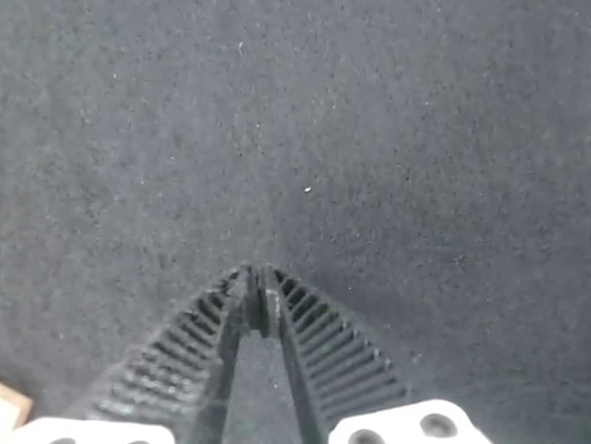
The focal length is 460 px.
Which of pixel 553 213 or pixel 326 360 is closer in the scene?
pixel 326 360

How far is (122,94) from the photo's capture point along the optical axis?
141mm

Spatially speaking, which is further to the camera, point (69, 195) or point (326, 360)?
point (69, 195)

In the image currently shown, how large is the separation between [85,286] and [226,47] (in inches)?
3.33

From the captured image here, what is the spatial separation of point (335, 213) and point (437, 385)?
0.196ft

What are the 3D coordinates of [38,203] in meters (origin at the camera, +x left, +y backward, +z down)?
(0.079, -0.144, -0.006)

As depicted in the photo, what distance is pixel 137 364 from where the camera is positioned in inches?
3.57

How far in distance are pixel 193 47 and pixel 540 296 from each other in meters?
0.127

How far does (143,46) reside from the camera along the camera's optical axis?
14.1cm

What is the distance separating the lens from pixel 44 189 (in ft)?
0.470

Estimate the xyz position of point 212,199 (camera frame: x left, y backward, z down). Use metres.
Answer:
(0.025, -0.141, -0.007)

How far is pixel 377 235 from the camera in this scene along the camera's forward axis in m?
0.140

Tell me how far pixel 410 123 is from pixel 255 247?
0.195 ft

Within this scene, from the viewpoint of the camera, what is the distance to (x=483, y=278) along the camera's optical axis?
0.455 ft

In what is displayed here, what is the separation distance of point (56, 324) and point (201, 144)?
71mm

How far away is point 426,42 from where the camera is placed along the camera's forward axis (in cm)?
13.7

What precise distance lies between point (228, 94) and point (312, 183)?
37mm

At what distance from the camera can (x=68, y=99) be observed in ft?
0.466

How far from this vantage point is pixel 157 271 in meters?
0.143

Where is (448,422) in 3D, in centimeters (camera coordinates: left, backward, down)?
(-2.5, -7.8, 3.3)
